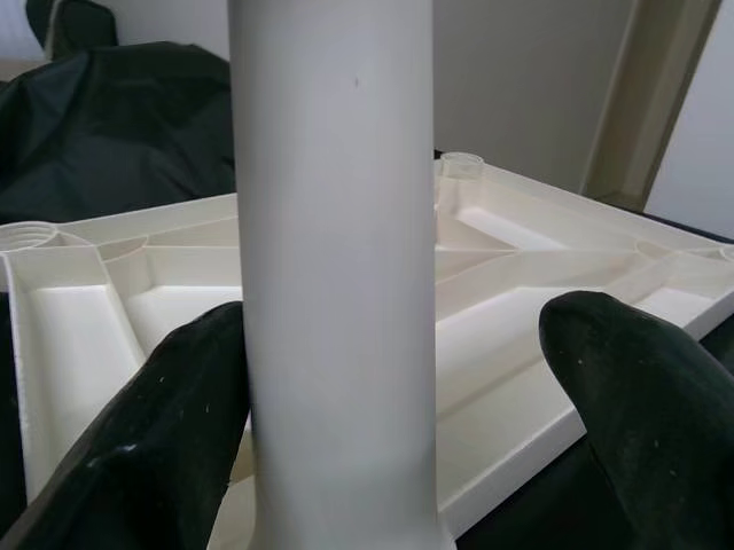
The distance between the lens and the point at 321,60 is seven centimetres.
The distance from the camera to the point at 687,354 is seven centimetres.
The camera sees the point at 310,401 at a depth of eight centimetres.
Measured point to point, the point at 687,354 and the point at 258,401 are seven centimetres apart.
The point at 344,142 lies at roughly seven centimetres from the camera.
